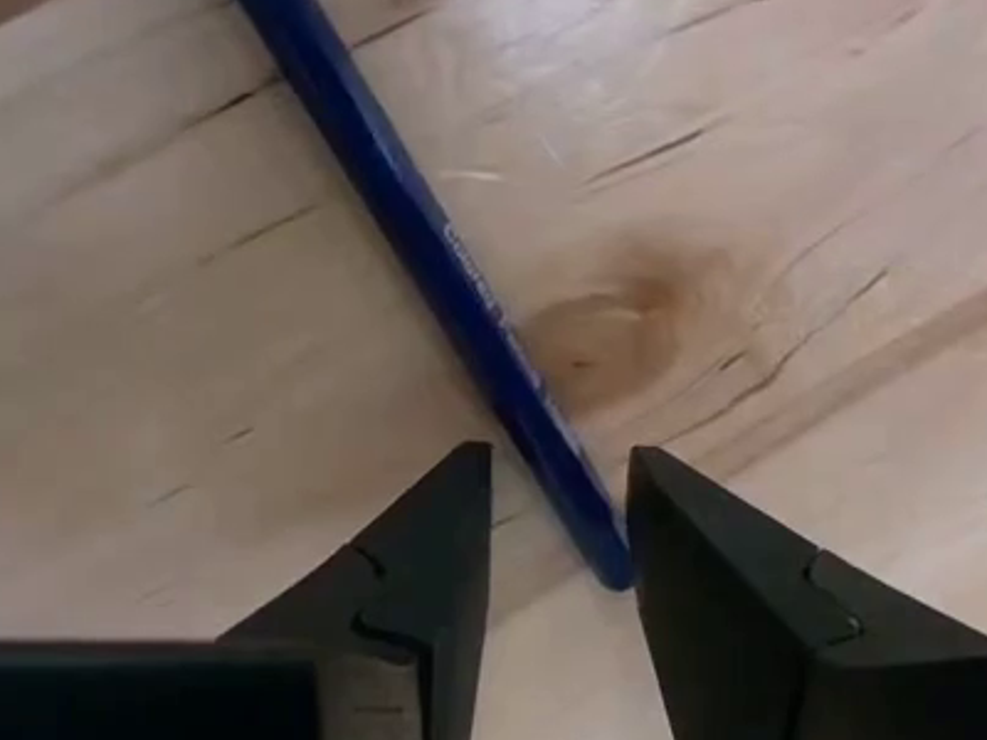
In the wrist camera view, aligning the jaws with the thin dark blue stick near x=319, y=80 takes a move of 3.0 cm to the left and 5.3 cm up.
